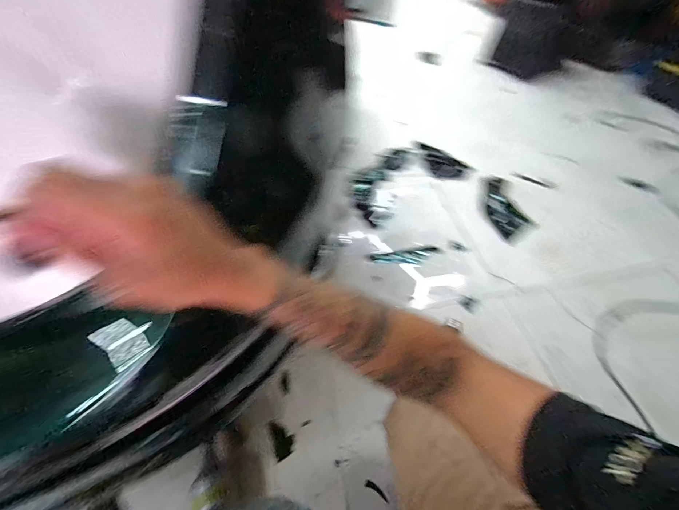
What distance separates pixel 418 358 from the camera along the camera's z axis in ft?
0.788

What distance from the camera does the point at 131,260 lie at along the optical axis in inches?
6.17

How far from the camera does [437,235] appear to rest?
117.2 cm

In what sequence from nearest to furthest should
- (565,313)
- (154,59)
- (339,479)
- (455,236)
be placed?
(154,59) → (339,479) → (565,313) → (455,236)

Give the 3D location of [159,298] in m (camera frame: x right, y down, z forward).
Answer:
(-0.108, 0.026, 0.175)

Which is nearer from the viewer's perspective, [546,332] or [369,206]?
[546,332]

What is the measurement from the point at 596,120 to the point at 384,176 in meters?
1.731

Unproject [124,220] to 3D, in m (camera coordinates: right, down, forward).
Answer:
(-0.112, -0.018, 0.150)

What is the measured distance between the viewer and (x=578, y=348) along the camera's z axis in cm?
85.4

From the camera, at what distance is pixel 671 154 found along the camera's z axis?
67.10 inches

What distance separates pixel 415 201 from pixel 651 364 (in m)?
0.917

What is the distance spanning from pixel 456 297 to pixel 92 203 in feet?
3.194

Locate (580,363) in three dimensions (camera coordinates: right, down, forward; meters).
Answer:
(0.690, 0.310, 0.828)

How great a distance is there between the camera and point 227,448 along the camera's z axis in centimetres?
69.1

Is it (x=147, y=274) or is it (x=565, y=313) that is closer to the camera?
(x=147, y=274)

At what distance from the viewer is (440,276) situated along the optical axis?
100.3 centimetres

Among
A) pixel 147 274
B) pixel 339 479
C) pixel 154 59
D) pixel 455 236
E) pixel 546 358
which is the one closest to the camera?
pixel 147 274

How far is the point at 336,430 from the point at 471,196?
104.7cm

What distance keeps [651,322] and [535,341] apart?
0.411m

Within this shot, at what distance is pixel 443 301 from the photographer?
0.954 m

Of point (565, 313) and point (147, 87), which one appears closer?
point (147, 87)

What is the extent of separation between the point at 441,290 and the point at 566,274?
18.48 inches

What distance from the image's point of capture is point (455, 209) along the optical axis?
121.9 cm
